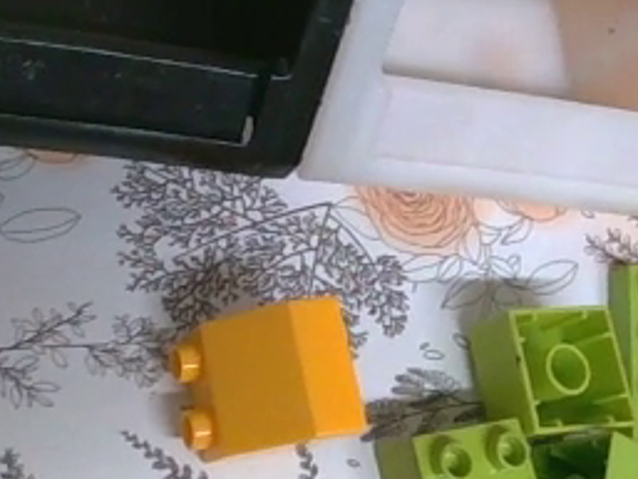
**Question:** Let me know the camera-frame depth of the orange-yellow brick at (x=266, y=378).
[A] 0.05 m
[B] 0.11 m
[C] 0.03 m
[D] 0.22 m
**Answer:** D

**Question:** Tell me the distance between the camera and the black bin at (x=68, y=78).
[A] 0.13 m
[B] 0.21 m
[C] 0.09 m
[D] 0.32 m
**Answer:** B

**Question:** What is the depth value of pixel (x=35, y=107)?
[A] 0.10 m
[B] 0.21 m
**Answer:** B

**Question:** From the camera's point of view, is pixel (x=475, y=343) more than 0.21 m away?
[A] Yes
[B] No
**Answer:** A

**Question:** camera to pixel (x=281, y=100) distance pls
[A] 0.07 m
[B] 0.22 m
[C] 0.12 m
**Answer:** B

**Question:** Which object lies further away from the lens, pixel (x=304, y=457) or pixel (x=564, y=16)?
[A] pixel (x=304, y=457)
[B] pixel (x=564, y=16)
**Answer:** B

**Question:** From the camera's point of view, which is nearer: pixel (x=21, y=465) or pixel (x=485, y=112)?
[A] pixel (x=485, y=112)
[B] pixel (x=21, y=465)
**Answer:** B

